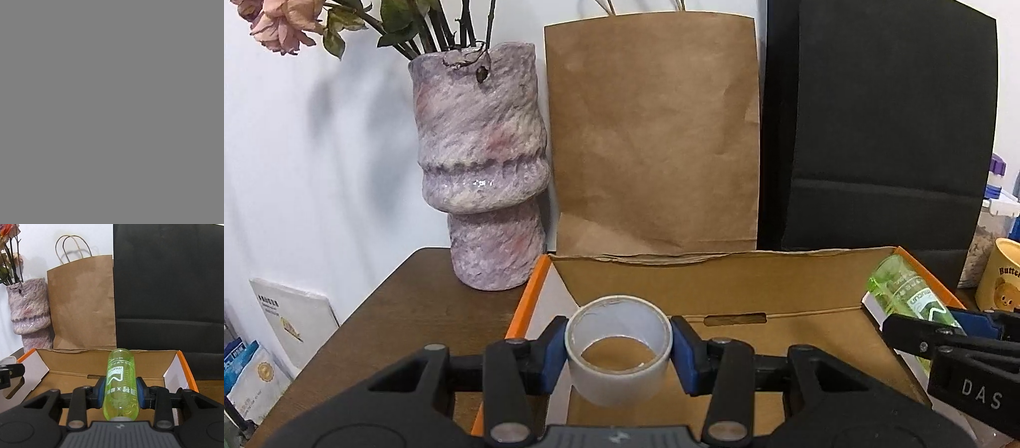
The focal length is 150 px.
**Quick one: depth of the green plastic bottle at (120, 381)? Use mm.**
122 mm

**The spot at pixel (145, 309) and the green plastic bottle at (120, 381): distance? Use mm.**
178 mm

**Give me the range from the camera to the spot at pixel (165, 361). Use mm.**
275 mm

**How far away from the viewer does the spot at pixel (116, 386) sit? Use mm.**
118 mm

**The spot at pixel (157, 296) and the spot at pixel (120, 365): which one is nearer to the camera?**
the spot at pixel (120, 365)

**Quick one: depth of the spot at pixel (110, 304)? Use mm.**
335 mm

